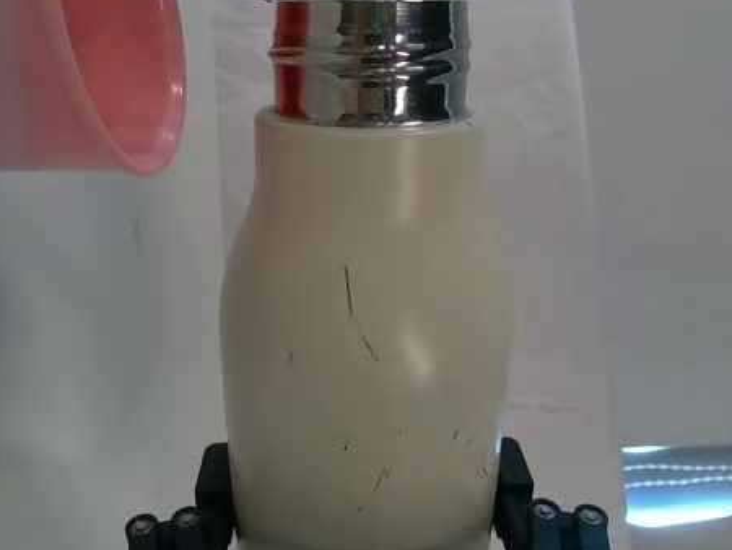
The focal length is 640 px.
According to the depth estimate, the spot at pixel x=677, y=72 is 789 millimeters from the camera.
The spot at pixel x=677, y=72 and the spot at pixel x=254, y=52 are 532 millimeters apart.
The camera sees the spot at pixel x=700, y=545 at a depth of 765 millimeters.
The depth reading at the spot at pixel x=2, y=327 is 213 millimeters.
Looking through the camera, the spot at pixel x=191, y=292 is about 414 millimeters away.
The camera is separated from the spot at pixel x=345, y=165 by 122 millimeters.
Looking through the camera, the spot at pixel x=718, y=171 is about 788 millimeters away.
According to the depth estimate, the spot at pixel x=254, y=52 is 569 millimeters from the camera.
